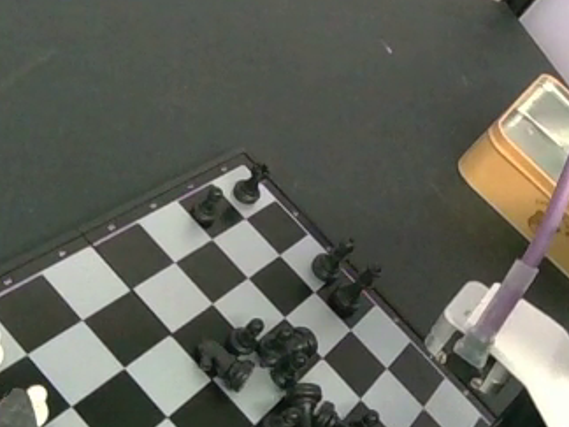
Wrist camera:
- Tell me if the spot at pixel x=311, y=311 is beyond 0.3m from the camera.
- Yes
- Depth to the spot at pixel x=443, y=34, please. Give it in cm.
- Roughly 77.2cm
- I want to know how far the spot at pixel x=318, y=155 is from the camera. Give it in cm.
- Roughly 53.2cm
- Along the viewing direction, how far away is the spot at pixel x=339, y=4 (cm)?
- Roughly 69.5cm
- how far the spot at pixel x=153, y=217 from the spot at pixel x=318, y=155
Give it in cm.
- Roughly 17.2cm
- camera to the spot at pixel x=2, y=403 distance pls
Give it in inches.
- Roughly 3.5in
